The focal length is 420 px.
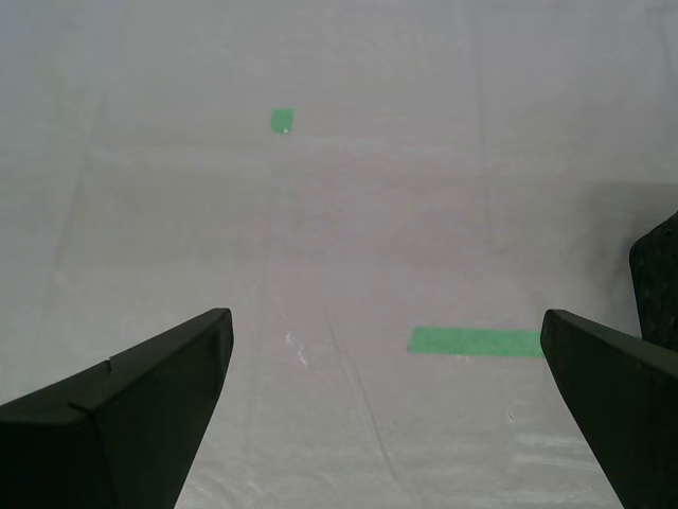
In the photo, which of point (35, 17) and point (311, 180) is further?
point (35, 17)

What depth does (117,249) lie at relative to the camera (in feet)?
1.086

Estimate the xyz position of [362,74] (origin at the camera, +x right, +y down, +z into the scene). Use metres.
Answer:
(0.014, -0.169, 0.378)

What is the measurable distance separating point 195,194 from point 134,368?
0.297 metres

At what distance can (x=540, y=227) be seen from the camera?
0.326 m

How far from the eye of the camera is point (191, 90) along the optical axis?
0.379 metres

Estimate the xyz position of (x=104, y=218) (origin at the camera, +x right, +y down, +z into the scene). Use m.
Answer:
(-0.201, -0.033, 0.340)

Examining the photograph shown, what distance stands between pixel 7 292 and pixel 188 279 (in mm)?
144

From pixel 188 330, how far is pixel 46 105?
41.2 centimetres

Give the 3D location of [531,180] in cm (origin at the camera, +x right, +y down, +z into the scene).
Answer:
(15.1, -6.4, 33.9)

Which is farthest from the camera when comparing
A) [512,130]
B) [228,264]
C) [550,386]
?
[512,130]

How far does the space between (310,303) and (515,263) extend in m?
0.159

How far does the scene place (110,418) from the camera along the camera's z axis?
61mm

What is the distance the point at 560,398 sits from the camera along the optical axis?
285 mm

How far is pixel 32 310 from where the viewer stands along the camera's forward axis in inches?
12.49

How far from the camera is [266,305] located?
31.2cm

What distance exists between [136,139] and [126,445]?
0.362 m

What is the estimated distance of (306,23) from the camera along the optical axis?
1.315 ft

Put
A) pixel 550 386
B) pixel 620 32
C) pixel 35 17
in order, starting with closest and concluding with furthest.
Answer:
1. pixel 550 386
2. pixel 620 32
3. pixel 35 17

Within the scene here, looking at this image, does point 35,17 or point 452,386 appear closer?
point 452,386

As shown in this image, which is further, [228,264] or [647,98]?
[647,98]

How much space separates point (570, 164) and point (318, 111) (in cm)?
21.9

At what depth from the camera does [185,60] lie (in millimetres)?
391
